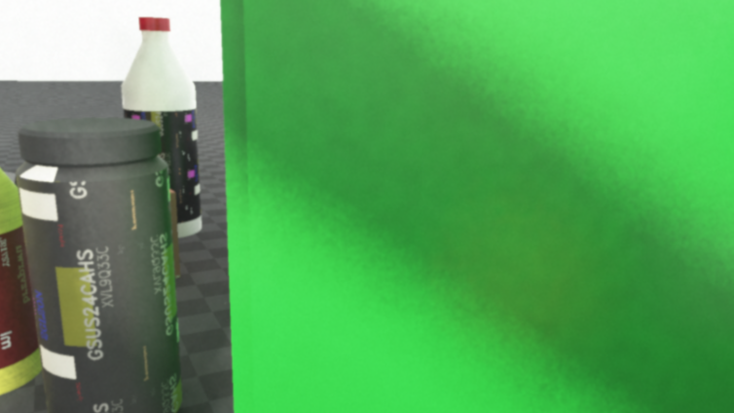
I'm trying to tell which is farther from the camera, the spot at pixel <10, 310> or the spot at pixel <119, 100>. The spot at pixel <119, 100>.
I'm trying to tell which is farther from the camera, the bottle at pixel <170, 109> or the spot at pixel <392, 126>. The bottle at pixel <170, 109>.
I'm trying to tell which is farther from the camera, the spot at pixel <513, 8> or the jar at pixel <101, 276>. The jar at pixel <101, 276>.
